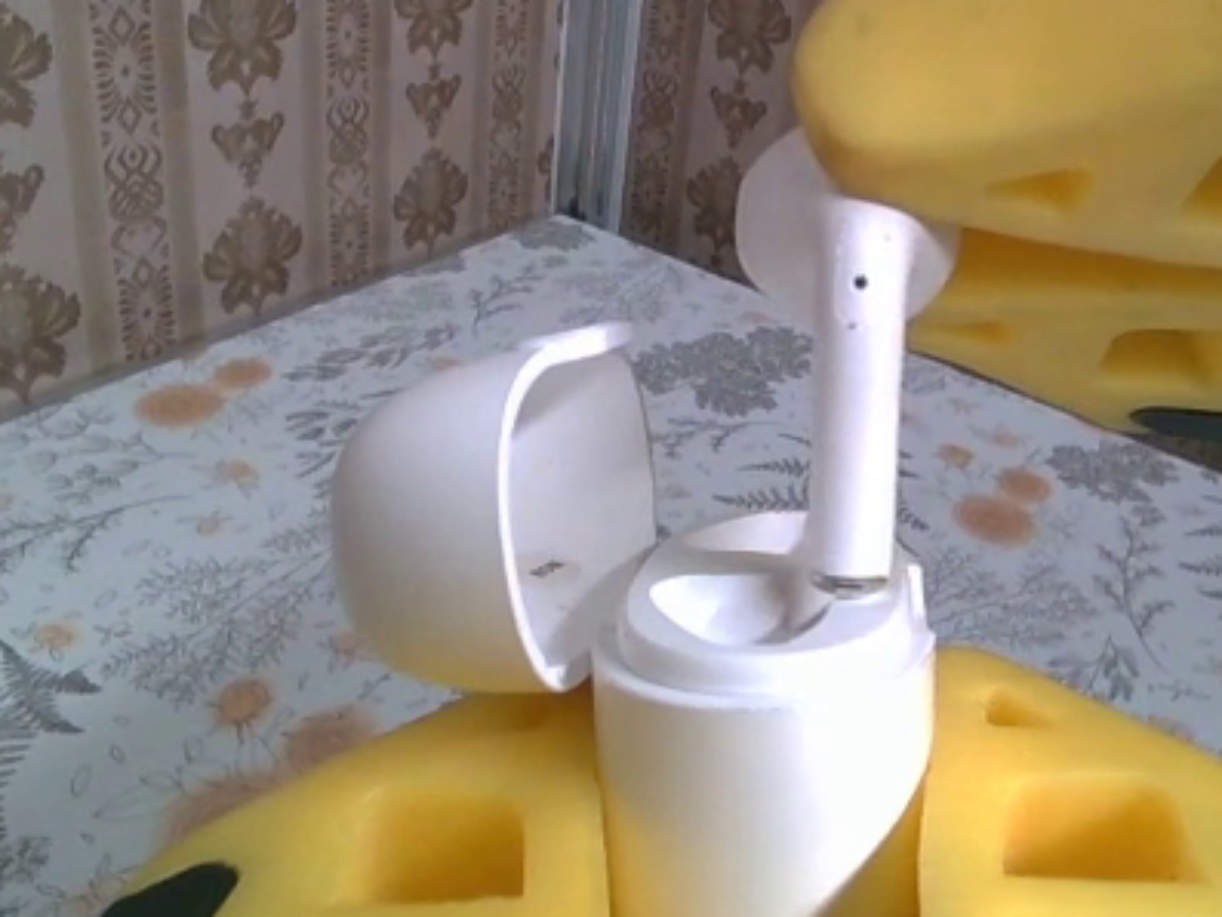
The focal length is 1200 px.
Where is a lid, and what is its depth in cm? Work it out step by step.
Location: (494, 493)
Endpoints: (476, 364), (513, 691)
Size in the image = √((513 - 476)² + (691 - 364)²) = 329 px
True size ≈ 1.9 cm
Depth = focal length × true size / size in the image = 1200 × 1.9 / 329 = 6.9 cm
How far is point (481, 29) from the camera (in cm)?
80.8
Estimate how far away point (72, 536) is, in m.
0.498
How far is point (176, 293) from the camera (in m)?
0.671
